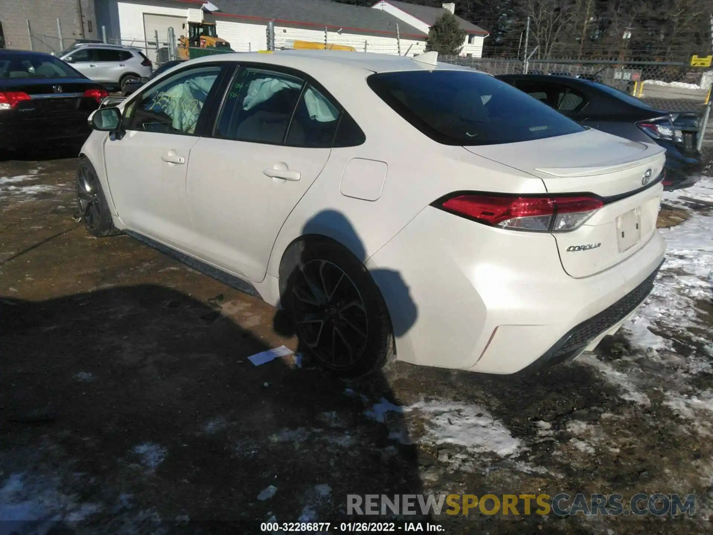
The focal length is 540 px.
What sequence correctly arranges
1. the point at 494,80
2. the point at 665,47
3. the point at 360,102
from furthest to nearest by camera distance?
1. the point at 665,47
2. the point at 494,80
3. the point at 360,102

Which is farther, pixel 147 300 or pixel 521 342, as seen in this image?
pixel 147 300

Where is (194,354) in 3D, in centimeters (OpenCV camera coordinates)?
(-96, 52, 322)

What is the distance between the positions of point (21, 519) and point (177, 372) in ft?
3.59

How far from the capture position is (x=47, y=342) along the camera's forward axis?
10.8 ft

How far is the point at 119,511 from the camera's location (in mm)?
2104

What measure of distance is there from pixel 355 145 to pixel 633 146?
1456 mm

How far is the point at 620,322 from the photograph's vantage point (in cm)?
277

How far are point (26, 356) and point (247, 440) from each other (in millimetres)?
1562

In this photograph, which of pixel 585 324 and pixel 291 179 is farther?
pixel 291 179

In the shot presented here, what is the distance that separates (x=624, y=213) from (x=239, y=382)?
212cm

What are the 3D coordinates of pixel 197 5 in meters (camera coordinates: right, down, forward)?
(-9.22, -15.19, 31.55)

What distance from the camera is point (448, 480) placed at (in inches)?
91.6

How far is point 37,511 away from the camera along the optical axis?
208cm

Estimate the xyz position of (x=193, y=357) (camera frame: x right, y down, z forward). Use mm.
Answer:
(-957, 528, 3191)

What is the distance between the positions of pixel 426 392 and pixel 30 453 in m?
1.89

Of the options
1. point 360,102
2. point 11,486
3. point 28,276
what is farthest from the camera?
point 28,276

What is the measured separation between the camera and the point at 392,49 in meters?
38.5

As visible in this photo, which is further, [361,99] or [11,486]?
[361,99]

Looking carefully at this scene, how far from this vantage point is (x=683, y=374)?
3.16 meters

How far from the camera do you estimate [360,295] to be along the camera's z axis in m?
2.69

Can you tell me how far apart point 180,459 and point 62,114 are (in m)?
7.04

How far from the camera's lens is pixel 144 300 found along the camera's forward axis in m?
3.90
